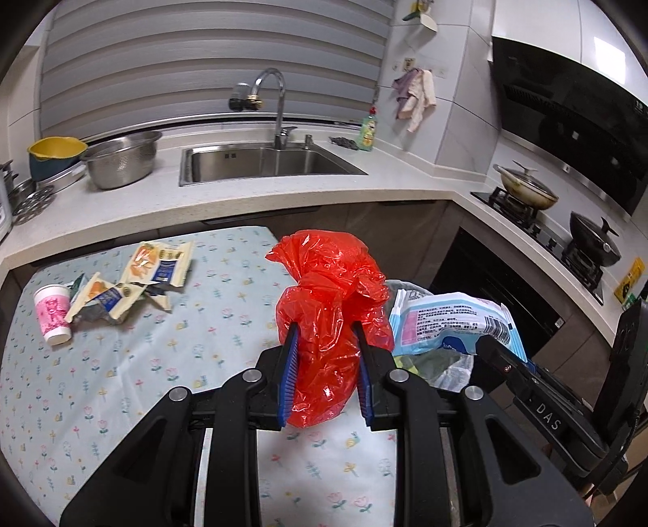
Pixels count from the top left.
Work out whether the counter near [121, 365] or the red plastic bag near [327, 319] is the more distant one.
the counter
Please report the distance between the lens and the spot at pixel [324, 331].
11.1 cm
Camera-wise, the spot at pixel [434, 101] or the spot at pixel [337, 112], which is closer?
the spot at pixel [434, 101]
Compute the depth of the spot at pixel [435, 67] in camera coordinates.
76.3 cm
